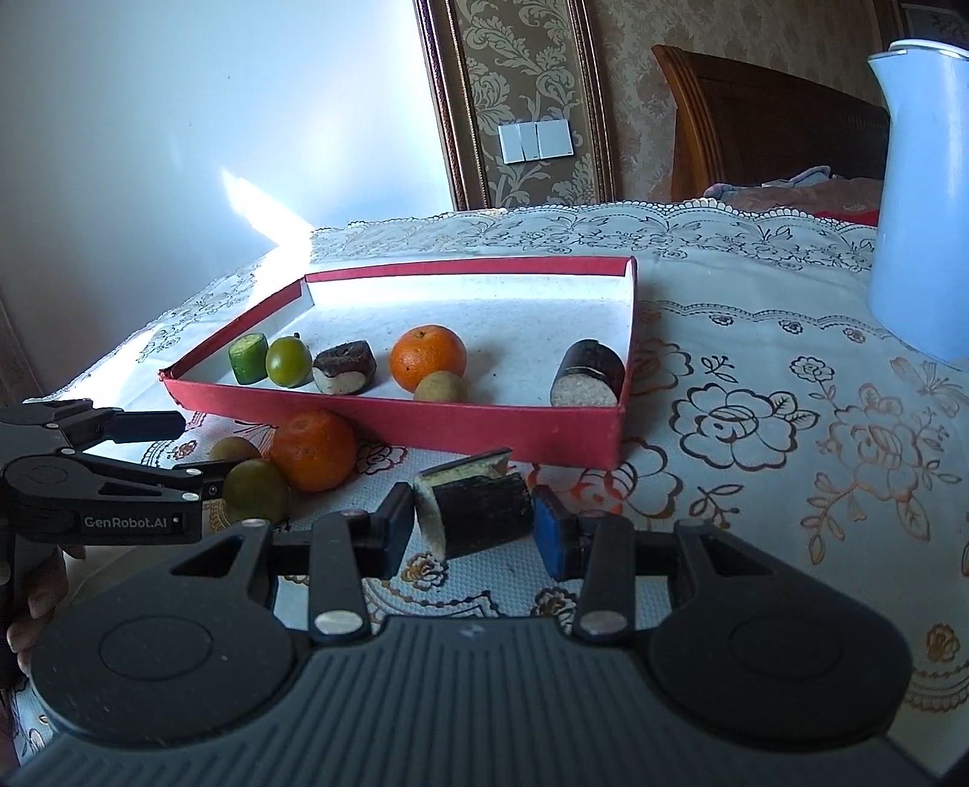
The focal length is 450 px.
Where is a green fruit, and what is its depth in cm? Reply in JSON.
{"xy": [254, 490], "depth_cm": 18.5}
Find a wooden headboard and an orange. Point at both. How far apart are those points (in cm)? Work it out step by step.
Wooden headboard: at (748, 124), depth: about 96.5 cm
Orange: at (425, 351), depth: about 24.1 cm
Difference across the image: about 111.0 cm
Depth difference = 96.5 - 24.1 = 72.4 cm
Distance = sqrt(difference across the image^2 + depth difference^2) = sqrt(111.0^2 + 72.4^2) = 132.5 cm
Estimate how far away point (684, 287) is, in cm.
32.8
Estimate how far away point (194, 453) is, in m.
0.254
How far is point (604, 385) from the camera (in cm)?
19.1
